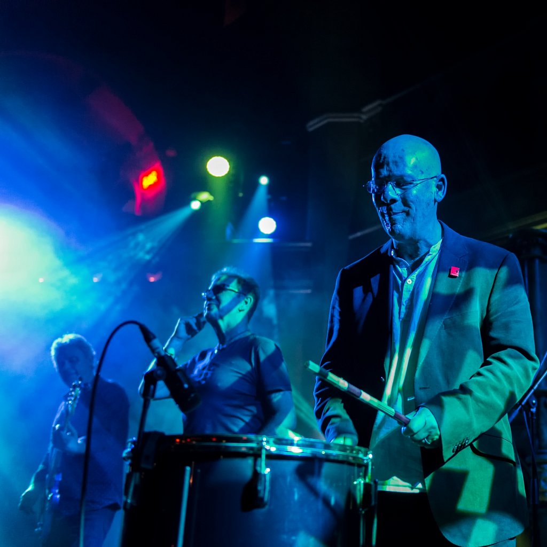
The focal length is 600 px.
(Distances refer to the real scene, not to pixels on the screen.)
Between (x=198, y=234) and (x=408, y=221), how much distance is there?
585cm

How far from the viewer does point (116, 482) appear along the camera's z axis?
15.4 feet

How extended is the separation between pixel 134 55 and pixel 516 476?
268 inches

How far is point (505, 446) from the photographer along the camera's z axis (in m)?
2.04

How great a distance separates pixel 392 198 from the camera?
2357 millimetres

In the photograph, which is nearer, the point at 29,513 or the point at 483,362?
the point at 483,362

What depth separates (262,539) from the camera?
5.92 feet

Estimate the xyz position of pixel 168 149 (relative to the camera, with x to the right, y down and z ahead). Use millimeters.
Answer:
(-1501, -1777, 8531)

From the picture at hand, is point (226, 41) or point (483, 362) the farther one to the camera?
point (226, 41)

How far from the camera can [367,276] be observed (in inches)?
100

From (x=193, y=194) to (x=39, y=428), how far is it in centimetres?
346

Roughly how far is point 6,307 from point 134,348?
1.63 m

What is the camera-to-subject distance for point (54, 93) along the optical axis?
7.05 m

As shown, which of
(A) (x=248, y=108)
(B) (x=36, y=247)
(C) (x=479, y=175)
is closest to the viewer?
(C) (x=479, y=175)

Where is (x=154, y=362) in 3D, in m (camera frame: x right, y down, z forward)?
(-0.54, 0.41, 2.71)

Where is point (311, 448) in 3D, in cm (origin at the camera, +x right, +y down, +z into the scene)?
(12, 57, 193)

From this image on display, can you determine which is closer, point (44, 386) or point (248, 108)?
point (44, 386)

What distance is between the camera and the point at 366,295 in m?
2.50

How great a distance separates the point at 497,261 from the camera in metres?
2.25

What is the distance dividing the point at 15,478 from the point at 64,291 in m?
2.26

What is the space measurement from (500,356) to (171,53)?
21.8 ft

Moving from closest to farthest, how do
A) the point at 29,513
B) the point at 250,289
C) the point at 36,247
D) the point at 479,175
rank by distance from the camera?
the point at 250,289 → the point at 29,513 → the point at 479,175 → the point at 36,247

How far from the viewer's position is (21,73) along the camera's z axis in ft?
21.7
